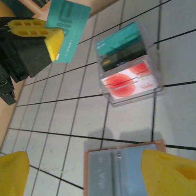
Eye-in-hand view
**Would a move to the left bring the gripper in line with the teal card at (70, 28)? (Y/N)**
Y

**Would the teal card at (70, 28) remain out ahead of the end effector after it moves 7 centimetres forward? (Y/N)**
Y

